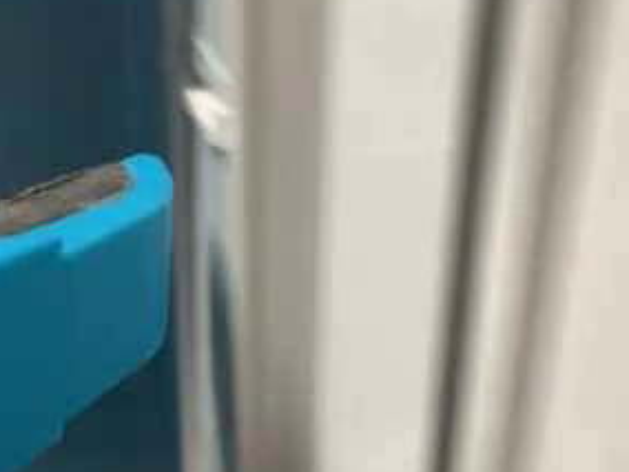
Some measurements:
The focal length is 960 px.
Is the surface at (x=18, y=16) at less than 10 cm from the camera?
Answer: no
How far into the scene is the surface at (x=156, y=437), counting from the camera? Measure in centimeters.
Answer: 34.0 cm
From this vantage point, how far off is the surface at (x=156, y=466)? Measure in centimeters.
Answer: 32.7 cm
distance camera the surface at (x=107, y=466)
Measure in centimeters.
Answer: 32.7 cm
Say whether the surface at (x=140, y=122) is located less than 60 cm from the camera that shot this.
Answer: yes
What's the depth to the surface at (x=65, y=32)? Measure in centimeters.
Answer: 34.8 cm
